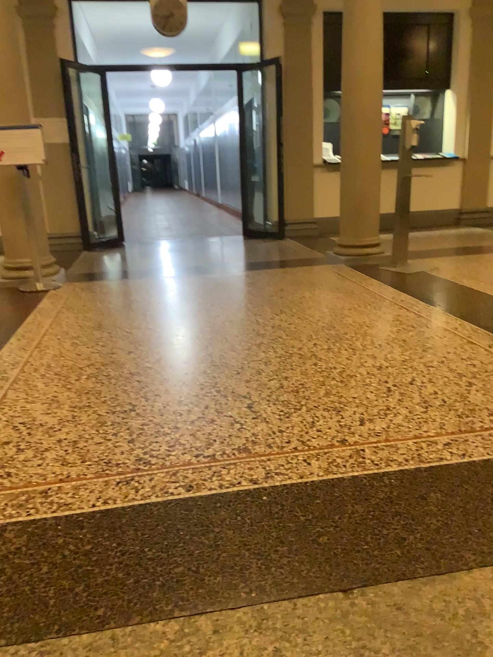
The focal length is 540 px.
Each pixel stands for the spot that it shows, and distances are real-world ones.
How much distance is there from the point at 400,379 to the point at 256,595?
1.45 m

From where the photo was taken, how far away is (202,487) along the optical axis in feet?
5.55

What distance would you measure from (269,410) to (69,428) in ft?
2.61

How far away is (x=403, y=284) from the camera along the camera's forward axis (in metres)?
4.50

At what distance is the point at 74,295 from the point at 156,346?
1697mm

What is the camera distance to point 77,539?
1475 millimetres

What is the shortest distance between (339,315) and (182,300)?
4.10 feet

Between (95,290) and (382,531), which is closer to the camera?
(382,531)

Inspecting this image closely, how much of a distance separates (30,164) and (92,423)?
3187 mm

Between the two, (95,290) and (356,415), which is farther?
(95,290)

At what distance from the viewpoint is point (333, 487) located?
166 centimetres

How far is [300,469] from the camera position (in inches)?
70.0

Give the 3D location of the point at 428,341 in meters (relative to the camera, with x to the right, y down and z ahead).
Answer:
(1.01, 0.11, 3.01)

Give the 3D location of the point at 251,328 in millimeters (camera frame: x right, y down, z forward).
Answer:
(39, 45, 3375)

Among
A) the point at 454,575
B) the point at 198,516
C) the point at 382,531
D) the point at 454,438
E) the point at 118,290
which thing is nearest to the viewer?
the point at 454,575

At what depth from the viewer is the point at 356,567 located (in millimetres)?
1324

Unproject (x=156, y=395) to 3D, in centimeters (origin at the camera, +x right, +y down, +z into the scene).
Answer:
(-40, 33, 242)

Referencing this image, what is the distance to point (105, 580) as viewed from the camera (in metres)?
1.32

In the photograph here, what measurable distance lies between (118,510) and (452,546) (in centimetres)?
92

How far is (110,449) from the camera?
1.96m

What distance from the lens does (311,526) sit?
1484 mm

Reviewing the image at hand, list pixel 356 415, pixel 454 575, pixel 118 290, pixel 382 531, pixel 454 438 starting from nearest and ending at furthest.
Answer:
pixel 454 575 → pixel 382 531 → pixel 454 438 → pixel 356 415 → pixel 118 290

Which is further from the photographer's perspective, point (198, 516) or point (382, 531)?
point (198, 516)
